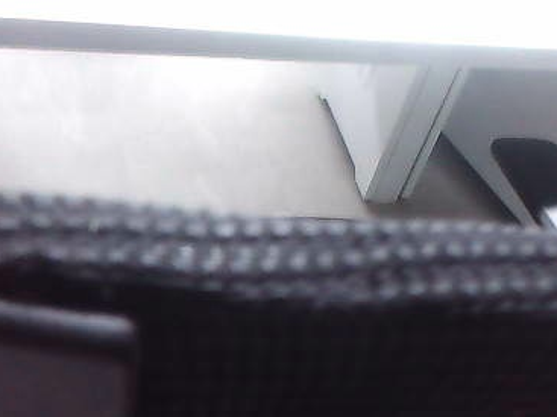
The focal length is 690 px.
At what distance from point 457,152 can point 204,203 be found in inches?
28.50

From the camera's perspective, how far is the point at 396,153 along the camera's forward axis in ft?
5.12

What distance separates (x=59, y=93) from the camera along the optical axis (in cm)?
167.8

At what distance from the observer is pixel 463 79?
1.45m

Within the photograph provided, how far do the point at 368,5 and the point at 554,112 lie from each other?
1.08 meters

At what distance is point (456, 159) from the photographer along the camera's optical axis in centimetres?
179.9

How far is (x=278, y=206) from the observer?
1570 mm

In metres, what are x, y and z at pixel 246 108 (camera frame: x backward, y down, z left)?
(-1.783, -0.254, 0.079)

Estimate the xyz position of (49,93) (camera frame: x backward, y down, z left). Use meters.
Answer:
(-1.671, -0.264, 0.525)

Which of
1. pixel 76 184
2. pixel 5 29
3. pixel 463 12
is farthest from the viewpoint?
pixel 76 184

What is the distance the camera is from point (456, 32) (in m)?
0.58

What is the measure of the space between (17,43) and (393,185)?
4.066 feet

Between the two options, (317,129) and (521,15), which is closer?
(521,15)

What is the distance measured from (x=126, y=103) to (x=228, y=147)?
26.4 cm

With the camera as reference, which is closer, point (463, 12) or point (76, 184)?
point (463, 12)

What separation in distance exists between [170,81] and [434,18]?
1.28 m

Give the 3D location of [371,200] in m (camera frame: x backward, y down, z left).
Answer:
(-1.645, -0.019, -0.222)

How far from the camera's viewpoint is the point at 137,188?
1523 millimetres

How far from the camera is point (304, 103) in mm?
1837

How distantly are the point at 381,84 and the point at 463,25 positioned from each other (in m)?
0.95

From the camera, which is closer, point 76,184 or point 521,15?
point 521,15

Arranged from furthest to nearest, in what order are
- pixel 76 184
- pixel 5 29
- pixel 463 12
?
pixel 76 184, pixel 463 12, pixel 5 29

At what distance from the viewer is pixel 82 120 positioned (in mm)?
1631
